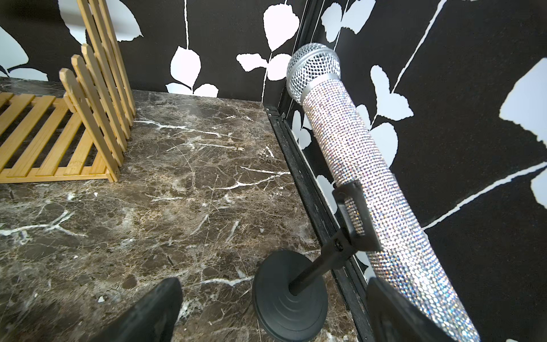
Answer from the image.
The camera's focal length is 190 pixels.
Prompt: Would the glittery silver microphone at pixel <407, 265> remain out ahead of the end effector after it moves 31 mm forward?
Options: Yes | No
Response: No

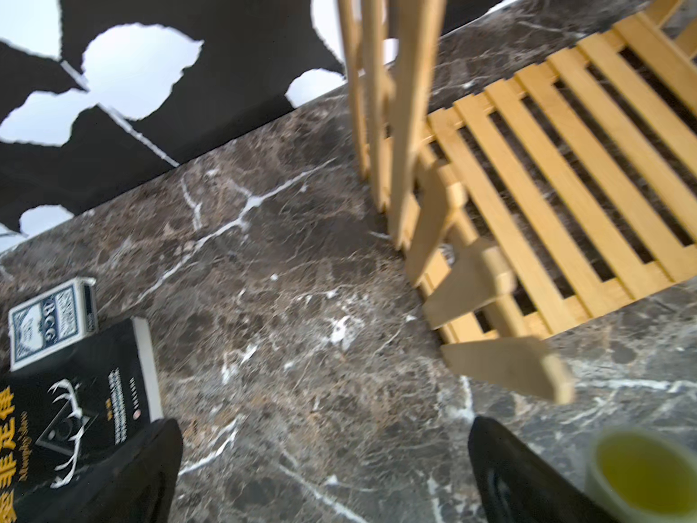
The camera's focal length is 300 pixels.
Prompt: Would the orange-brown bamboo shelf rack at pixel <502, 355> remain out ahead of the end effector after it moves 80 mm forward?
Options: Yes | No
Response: No

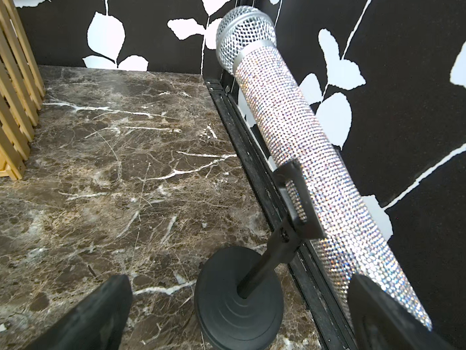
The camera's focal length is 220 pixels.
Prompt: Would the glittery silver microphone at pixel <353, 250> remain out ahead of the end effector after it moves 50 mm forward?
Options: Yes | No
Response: No

